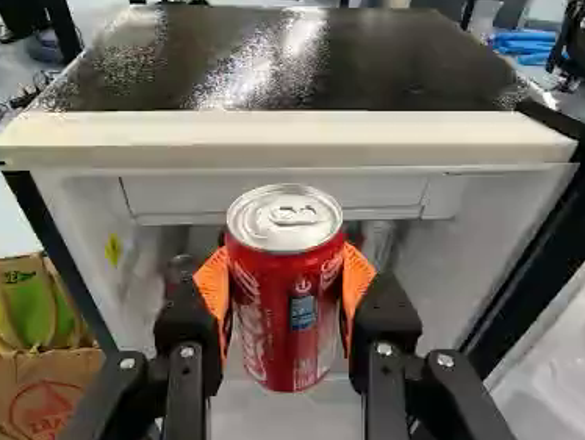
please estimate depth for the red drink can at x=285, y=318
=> Somewhere near 7.1 inches.
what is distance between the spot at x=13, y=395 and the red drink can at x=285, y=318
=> Somewhere around 28.3 inches.
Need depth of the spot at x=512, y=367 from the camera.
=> The camera is 13.7 inches from the spot at x=512, y=367.
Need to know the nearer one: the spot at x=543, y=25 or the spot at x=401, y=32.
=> The spot at x=401, y=32, it seems.
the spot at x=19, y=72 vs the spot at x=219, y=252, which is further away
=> The spot at x=19, y=72 is the farther one.
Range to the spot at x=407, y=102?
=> Depth: 12.7 inches.
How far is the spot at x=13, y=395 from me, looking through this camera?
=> Its depth is about 25.5 inches.
